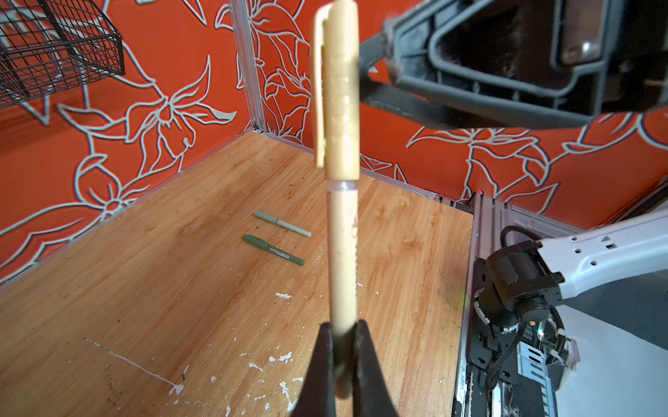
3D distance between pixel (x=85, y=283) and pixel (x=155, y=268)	107mm.
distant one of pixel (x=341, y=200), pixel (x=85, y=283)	Pixel (x=85, y=283).
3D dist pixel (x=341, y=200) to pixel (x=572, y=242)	390mm.
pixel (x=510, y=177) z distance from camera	578mm.
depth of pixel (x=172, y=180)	596mm.
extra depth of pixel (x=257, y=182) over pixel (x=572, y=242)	304mm.
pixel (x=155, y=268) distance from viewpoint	433mm.
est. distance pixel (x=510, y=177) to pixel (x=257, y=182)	637mm.
